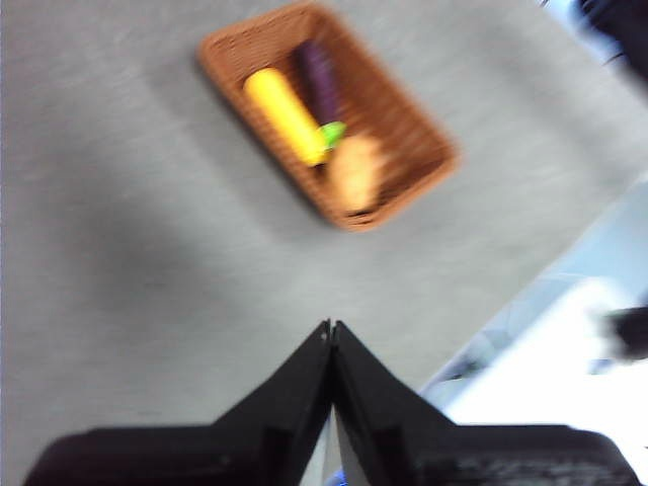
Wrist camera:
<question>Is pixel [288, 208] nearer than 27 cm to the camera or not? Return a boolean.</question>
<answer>False</answer>
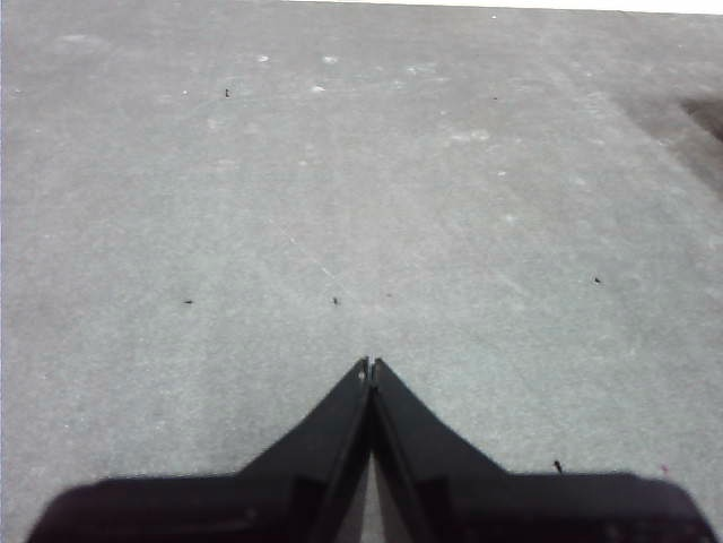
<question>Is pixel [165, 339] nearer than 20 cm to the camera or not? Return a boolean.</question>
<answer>False</answer>
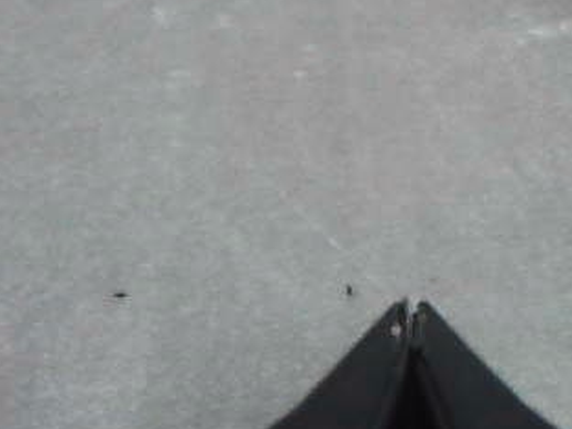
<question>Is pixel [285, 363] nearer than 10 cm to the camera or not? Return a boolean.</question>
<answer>False</answer>
